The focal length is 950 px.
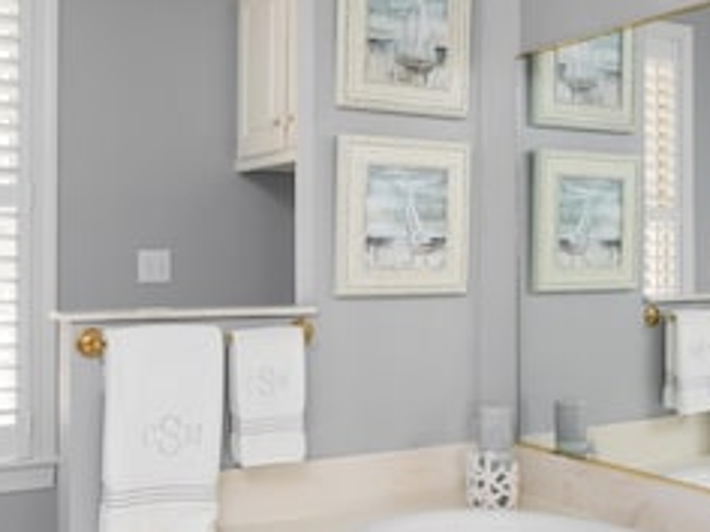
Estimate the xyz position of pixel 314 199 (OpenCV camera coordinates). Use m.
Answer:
(-0.11, -0.18, 2.62)

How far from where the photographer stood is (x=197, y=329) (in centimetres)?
247

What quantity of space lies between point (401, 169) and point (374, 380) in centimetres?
61

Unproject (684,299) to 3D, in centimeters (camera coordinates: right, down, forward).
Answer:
(86, 9, 254)

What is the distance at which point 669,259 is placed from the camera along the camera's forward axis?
2.58 meters

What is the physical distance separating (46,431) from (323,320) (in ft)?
3.83

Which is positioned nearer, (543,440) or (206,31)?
(543,440)

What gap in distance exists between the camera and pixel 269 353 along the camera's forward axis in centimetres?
251

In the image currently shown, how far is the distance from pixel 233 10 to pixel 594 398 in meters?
1.91

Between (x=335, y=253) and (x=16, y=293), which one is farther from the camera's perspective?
(x=16, y=293)

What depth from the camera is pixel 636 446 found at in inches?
103

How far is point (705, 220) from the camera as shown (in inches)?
98.0

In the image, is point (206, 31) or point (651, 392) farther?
point (206, 31)

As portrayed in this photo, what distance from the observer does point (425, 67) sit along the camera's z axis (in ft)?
9.01

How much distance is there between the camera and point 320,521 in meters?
2.61

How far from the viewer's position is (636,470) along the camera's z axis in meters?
2.54

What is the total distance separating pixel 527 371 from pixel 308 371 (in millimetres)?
694

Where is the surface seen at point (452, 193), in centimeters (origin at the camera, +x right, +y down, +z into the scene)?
(28, -21, 280)

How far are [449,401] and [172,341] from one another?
2.92ft

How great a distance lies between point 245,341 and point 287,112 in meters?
0.88

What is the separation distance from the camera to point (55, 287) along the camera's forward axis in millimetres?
3200
